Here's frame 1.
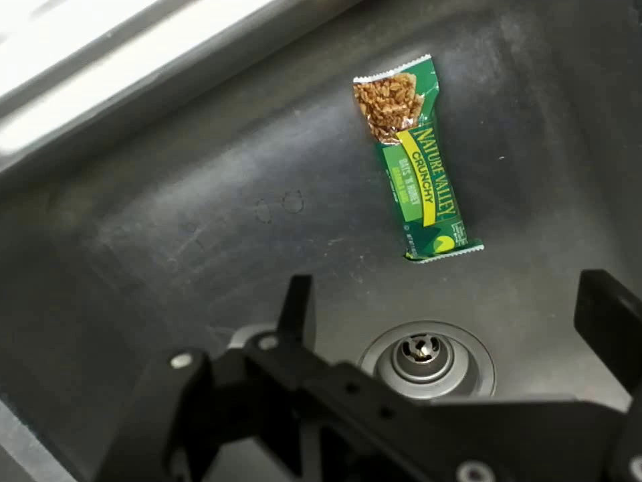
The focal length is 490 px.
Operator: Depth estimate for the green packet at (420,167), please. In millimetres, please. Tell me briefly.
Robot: Roughly 325 mm.
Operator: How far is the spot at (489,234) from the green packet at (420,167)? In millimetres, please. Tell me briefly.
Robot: Best guess: 79 mm.
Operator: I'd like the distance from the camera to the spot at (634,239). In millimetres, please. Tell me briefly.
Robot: Somewhere near 326 mm.
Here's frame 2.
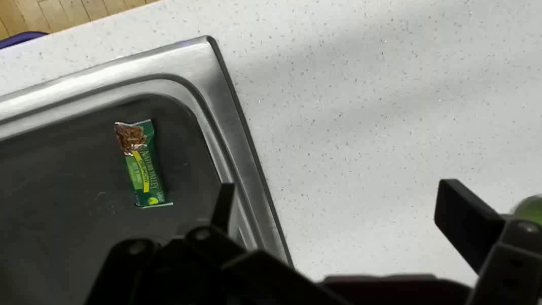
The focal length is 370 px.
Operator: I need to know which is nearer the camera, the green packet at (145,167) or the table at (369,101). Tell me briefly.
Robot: The table, I think.
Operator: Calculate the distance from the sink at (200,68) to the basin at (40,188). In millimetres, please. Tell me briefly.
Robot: Around 326 mm.
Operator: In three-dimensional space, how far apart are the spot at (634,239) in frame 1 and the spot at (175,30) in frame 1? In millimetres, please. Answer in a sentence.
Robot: My estimate is 313 mm.
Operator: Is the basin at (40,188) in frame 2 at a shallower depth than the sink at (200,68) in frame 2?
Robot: No
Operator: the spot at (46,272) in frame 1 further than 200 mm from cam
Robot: Yes
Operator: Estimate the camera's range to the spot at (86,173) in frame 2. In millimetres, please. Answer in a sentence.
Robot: I'd say 532 mm.
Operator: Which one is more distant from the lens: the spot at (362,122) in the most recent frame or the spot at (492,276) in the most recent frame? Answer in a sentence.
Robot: It would be the spot at (362,122) in the most recent frame.
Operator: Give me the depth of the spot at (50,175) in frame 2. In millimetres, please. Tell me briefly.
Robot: Roughly 523 mm.
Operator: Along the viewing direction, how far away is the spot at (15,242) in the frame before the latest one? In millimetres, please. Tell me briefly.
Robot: 311 mm, roughly.
